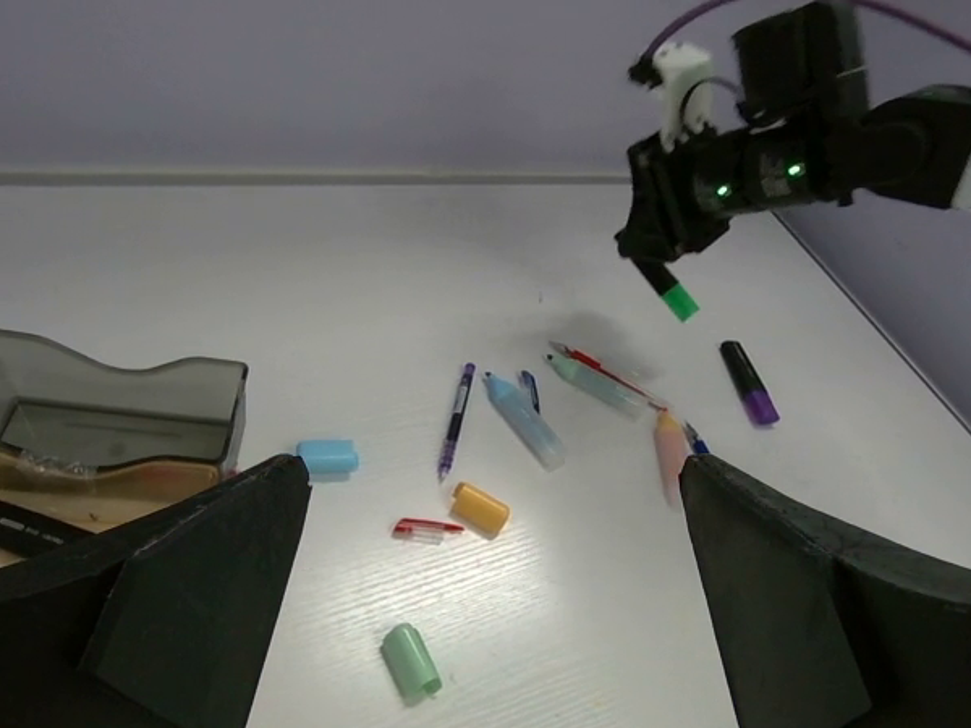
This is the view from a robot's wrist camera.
left or right to line up w/ the blue cap at 327,457?
1) left
2) right
-> 1
Is the green cap at 403,647 found on the right side of the jaws from the camera's view?
1) Yes
2) No
-> 2
